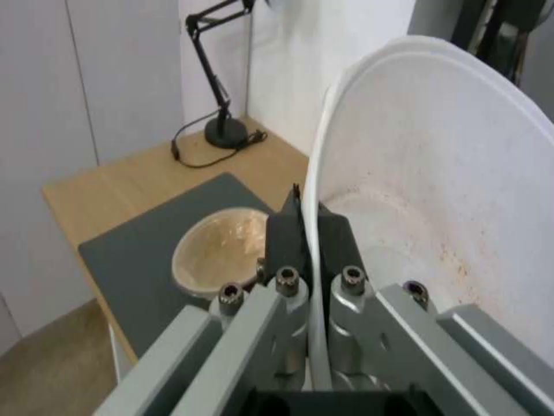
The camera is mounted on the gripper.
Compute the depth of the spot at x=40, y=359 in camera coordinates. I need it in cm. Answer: 109.0 centimeters.
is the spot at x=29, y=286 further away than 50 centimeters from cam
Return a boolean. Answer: True
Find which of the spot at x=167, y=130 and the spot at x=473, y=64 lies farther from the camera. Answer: The spot at x=167, y=130.
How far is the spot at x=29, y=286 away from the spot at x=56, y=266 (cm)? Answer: 10.0 centimeters.
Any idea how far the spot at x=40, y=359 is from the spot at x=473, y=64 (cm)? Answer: 149.4 centimeters.
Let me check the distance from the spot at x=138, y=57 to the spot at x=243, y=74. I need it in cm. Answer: 44.5 centimeters.
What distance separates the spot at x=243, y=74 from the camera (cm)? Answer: 102.9 centimeters.
